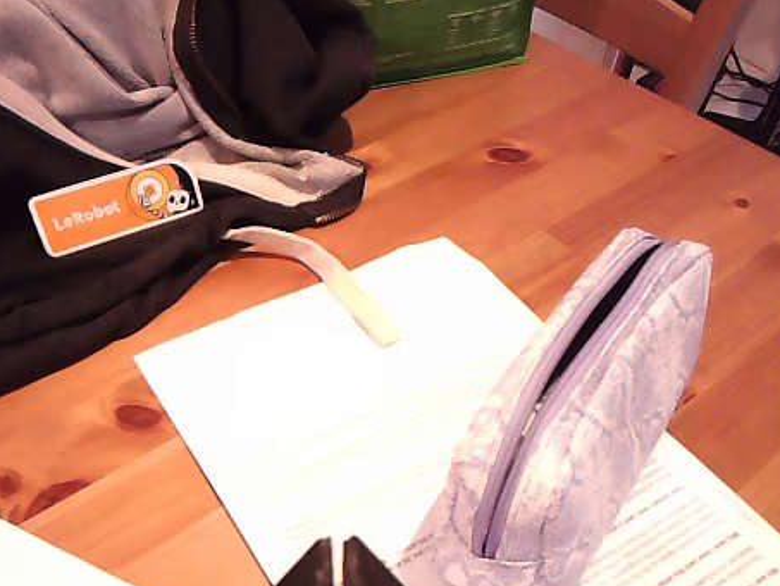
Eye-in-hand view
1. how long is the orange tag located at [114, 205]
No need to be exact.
Around 10 cm long.
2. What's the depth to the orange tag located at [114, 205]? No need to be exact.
That's 47 cm.
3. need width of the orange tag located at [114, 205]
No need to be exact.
Roughly 4 cm.
